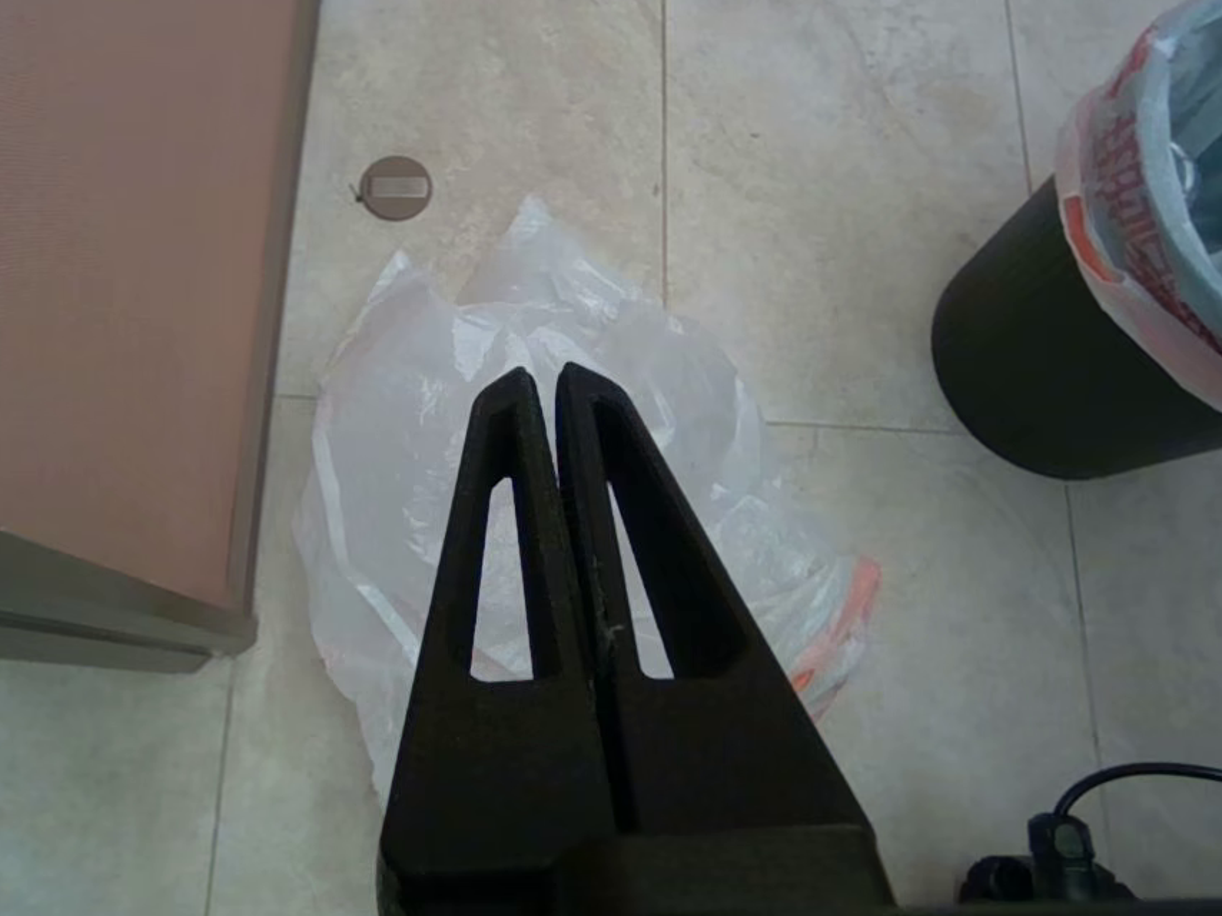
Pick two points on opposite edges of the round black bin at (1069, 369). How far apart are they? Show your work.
Physical size ≈ 18.4 cm
Edges: (971, 260), (1154, 465)
Size in the image = √((1154 - 971)² + (465 - 260)²) = 275 px
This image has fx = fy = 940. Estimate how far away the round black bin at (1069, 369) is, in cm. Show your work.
Distance from the camera = focal length × physical size / size in the image = 940 × 18.4 / 275 = 62.9 cm
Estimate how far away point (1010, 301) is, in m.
0.605
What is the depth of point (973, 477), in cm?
72.6
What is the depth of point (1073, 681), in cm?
68.1
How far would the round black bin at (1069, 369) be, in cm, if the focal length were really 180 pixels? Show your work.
Distance from the camera = focal length × physical size / size in the image = 180 × 18.4 / 275 = 12.0 cm
